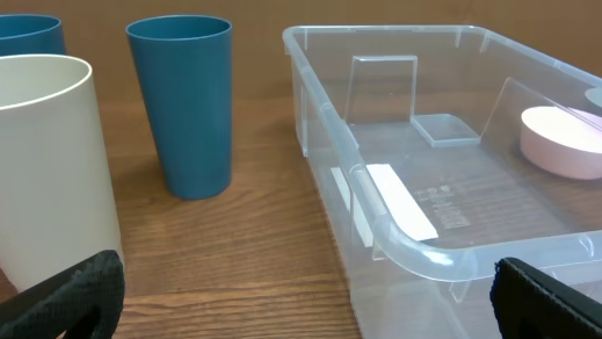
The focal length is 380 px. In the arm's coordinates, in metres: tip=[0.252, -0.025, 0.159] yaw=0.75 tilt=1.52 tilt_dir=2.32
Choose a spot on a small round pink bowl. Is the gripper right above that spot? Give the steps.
Small round pink bowl: at (568, 148)
Where the gripper would land: below the picture
Offset right in the picture ~ 0.262 m
Offset up in the picture ~ 0.252 m
Picture right, in the arm's axes = (cos(yaw), sin(yaw)) = (cos(0.75), sin(0.75)) = (0.732, 0.682)
Picture up, in the arm's axes = (-sin(yaw), cos(yaw)) = (-0.682, 0.732)
Move = offset right * picture right + offset up * picture up = 0.262 * (0.732, 0.682) + 0.252 * (-0.682, 0.732) = (0.020, 0.363) m
Target = tip + move = (0.252, -0.025) + (0.020, 0.363) = (0.272, 0.338) m
Distance to move = sqrt(0.020**2 + 0.363**2) = 0.364 m
Lined up (within 0.02 m)? 0.364 >= 0.02, so no
